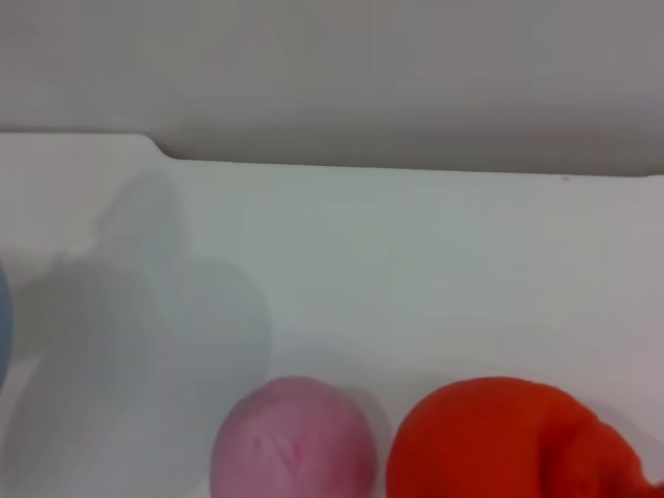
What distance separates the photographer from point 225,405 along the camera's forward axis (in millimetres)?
351

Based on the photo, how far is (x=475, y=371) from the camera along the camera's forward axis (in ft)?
1.090
